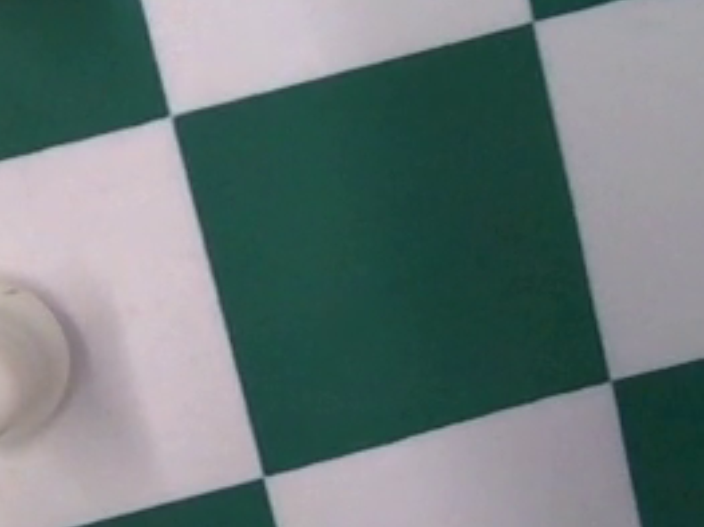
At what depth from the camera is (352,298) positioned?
4.62 inches

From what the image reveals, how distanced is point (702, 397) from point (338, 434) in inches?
1.49

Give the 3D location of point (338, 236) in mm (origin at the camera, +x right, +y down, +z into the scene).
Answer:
(-2, -3, 117)

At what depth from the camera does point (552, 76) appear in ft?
0.40

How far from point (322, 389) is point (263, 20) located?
37 mm

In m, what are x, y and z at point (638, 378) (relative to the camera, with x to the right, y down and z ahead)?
(0.028, 0.012, 0.126)

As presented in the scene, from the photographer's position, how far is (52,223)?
10.9 centimetres

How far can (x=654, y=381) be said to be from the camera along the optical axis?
126mm

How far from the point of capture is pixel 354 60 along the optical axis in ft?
0.38

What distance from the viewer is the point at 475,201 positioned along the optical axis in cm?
12.0

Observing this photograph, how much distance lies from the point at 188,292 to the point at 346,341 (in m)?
0.02

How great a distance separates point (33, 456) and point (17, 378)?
0.02 meters

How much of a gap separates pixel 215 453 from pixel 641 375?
0.04 metres

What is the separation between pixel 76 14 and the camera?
10.9 centimetres

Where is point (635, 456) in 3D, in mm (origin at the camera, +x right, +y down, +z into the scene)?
(28, 20, 126)

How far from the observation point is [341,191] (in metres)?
0.12

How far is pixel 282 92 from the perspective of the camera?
115 mm

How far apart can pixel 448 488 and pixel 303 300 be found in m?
0.03
